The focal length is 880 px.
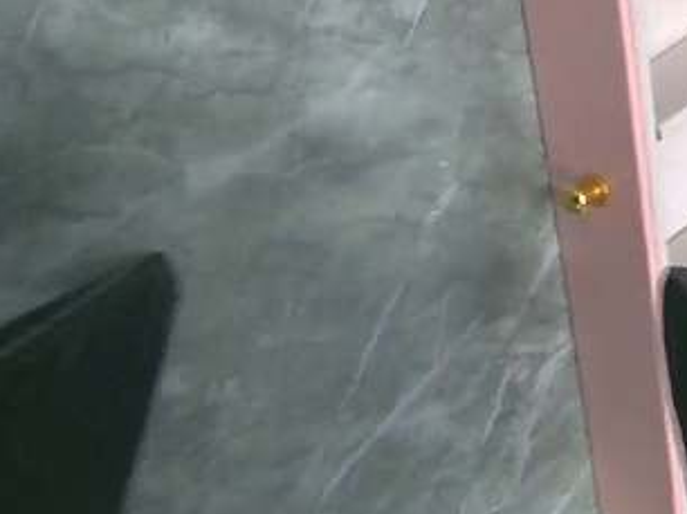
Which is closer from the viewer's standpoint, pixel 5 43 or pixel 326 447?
pixel 5 43

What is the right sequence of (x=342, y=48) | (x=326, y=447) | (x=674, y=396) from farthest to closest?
(x=326, y=447), (x=342, y=48), (x=674, y=396)

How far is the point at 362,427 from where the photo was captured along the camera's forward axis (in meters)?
0.19

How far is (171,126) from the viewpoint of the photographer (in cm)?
15.2

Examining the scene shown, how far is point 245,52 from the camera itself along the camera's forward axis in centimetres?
15.4

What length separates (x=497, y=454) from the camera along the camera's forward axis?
0.22 metres

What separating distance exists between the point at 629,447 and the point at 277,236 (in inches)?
4.34

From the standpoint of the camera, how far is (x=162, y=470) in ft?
0.56

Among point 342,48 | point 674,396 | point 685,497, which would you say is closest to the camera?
point 674,396

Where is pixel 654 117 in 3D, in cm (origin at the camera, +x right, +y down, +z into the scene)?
(6.6, -2.9, 17.9)

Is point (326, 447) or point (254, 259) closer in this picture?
point (254, 259)

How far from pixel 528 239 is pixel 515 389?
0.04m

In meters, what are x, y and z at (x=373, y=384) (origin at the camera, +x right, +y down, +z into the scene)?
(0.007, 0.027, 0.190)

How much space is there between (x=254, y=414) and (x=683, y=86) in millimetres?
114

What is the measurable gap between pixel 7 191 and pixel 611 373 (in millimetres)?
140

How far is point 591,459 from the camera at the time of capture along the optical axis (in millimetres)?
235

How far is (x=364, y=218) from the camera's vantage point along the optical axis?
177 mm

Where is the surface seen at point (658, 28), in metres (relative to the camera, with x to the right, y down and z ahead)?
(0.074, -0.054, 0.197)

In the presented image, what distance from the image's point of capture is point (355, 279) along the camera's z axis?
0.18 metres

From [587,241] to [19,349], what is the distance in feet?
0.42

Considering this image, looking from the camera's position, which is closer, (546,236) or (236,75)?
(236,75)

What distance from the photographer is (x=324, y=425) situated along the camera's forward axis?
0.19 m
